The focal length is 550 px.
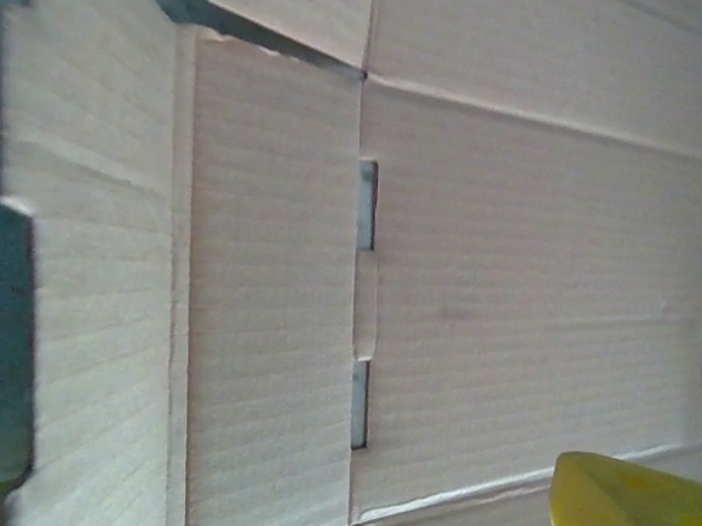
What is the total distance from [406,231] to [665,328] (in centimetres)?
11.0

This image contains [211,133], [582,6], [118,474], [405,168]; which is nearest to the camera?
[118,474]

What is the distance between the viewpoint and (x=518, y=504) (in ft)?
0.487

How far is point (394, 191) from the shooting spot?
0.127 metres

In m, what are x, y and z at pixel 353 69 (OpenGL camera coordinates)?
(0.000, 0.042, -0.121)

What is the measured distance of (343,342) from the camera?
4.76 inches

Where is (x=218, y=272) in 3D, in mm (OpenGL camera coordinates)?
(-25, -2, -106)

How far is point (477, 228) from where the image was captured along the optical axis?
0.141 m

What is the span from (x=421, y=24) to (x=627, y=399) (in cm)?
13.0

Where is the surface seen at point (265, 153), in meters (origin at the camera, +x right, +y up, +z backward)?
(-0.017, 0.022, -0.111)

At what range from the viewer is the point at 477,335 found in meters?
0.142

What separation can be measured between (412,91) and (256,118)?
40mm

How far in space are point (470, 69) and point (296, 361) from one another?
3.28 inches

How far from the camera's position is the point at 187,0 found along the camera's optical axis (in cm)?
10.3

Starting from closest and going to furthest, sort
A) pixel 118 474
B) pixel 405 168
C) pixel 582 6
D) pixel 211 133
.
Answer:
pixel 118 474 < pixel 211 133 < pixel 405 168 < pixel 582 6

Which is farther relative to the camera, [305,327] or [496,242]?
[496,242]

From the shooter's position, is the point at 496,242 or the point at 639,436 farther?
the point at 639,436

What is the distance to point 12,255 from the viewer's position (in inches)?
3.57

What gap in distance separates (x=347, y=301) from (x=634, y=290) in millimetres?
105

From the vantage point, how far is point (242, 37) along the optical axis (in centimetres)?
10.8

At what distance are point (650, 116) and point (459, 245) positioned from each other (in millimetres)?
88

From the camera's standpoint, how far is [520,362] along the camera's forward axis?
0.149 metres

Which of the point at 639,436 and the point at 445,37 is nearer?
the point at 445,37
